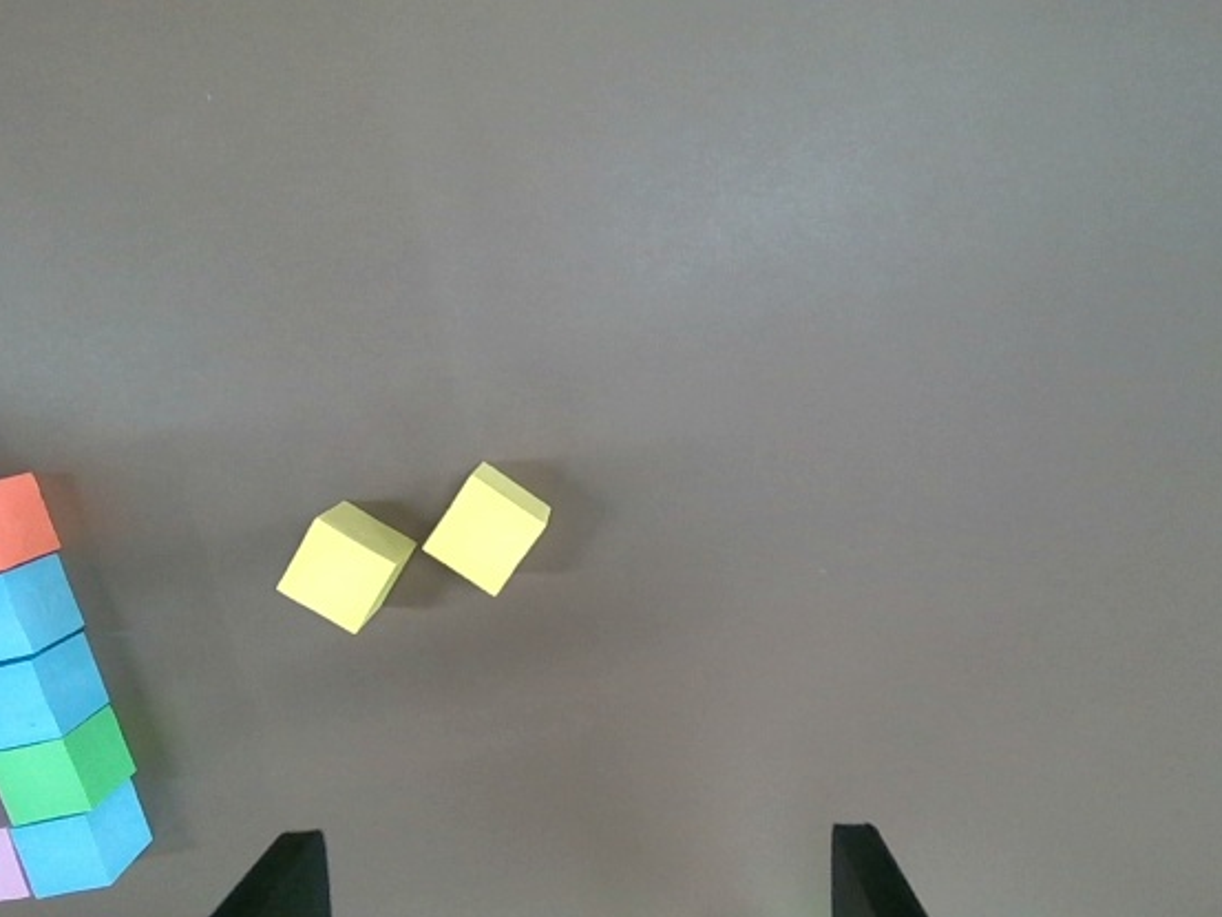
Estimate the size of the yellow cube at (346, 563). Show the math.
True size ≈ 7.8 cm
Edges: (318, 612), (374, 517)
Size in pixels = √((374 − 318)² + (612 − 517)²) = 110 px
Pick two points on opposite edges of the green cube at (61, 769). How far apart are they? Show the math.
True size ≈ 5.8 cm
Edges: (50, 741), (78, 813)
Size in pixels = √((78 − 50)² + (813 − 741)²) = 77 px
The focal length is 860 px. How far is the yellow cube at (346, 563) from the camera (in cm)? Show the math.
Depth = focal length × true size ÷ size in pixels = 860 × 7.8 ÷ 110 = 61.0 cm
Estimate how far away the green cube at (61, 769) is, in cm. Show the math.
Depth = focal length × true size ÷ size in pixels = 860 × 5.8 ÷ 77 = 64.8 cm
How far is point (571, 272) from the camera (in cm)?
59.5
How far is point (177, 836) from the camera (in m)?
0.70
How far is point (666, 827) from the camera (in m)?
0.70
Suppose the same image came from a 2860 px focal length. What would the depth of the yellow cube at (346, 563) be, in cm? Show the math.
Depth = focal length × true size ÷ size in pixels = 2860 × 7.8 ÷ 110 = 202.8 cm
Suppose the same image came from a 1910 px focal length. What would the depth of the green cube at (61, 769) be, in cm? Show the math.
Depth = focal length × true size ÷ size in pixels = 1910 × 5.8 ÷ 77 = 143.9 cm
